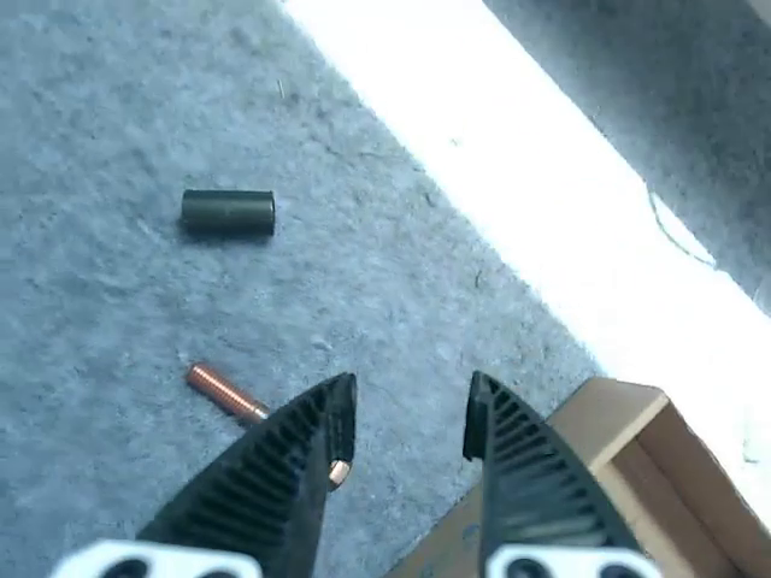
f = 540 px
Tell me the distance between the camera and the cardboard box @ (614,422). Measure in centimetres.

~21.1 cm

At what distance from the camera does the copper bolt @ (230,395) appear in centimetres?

~21.6 cm

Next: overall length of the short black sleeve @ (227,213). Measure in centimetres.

~3.5 cm

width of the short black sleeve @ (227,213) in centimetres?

~1.9 cm

